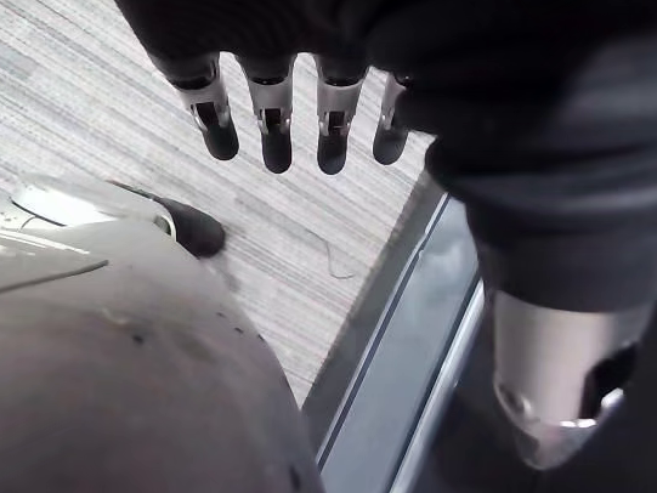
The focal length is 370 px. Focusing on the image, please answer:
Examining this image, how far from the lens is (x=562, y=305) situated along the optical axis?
0.233ft

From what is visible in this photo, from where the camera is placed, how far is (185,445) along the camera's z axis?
71 mm

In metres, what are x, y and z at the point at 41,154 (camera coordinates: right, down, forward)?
(-0.403, -0.129, 0.513)

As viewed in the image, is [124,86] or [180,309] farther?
[124,86]

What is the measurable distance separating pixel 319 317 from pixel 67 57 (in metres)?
0.547

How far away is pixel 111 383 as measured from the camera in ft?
0.240

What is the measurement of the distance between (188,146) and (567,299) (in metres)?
0.596

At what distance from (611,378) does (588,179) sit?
48 mm

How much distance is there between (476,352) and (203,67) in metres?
0.537

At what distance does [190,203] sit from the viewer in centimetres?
57.0

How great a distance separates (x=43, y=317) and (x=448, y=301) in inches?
20.94

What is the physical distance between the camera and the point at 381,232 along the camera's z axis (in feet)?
2.220

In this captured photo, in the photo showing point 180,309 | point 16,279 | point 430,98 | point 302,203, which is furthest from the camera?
point 302,203

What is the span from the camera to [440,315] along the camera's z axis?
543 mm

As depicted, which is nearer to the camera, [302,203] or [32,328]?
[32,328]

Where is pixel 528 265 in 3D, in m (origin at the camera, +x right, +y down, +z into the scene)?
(0.037, 0.003, 0.070)

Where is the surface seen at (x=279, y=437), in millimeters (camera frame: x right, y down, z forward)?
(-13, 51, 98)

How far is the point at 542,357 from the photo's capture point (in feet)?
0.261

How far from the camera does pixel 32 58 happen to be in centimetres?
52.0

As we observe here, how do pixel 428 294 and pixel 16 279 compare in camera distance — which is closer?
pixel 16 279

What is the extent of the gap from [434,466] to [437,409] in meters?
0.076

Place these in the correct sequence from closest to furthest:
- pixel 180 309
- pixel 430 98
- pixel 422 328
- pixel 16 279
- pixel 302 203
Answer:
1. pixel 430 98
2. pixel 16 279
3. pixel 180 309
4. pixel 422 328
5. pixel 302 203

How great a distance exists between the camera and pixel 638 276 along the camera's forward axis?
0.064m
